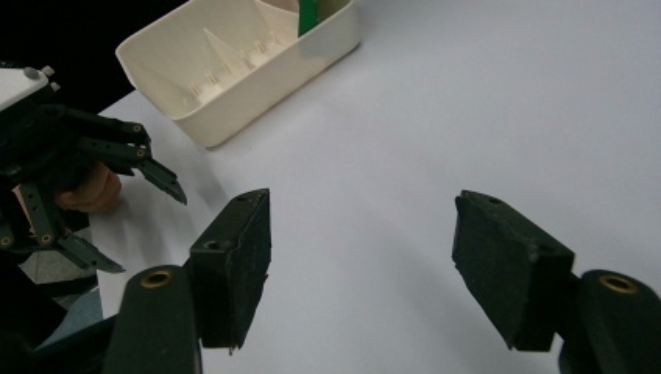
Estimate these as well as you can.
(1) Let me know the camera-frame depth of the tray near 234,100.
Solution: 32.2 centimetres
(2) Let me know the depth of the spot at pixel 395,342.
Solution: 18.0 centimetres
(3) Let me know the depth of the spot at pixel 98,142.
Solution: 25.4 centimetres
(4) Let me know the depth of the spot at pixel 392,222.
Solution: 22.6 centimetres
